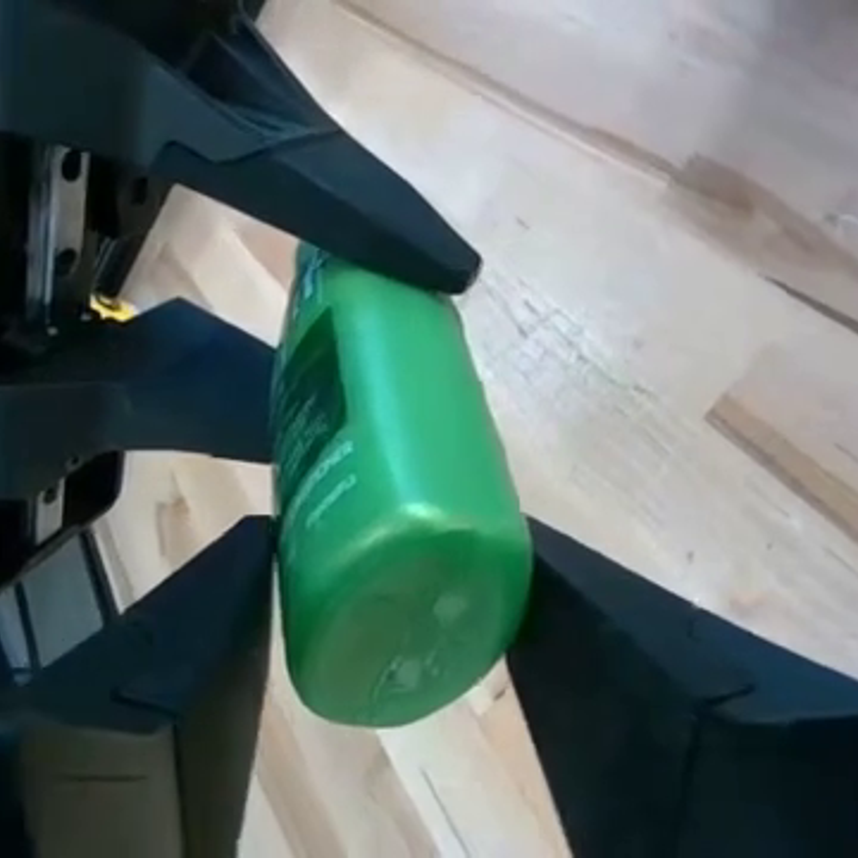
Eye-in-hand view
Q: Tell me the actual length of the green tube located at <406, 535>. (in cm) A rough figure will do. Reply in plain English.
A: Based on the photo, the length of the green tube located at <406, 535> is estimated at 6 cm.
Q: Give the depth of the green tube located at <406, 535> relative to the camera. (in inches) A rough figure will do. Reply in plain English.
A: The green tube located at <406, 535> sits 3 in from the camera.
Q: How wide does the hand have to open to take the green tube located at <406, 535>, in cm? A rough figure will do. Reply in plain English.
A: The physical width of the green tube located at <406, 535> comes out to 3 cm.
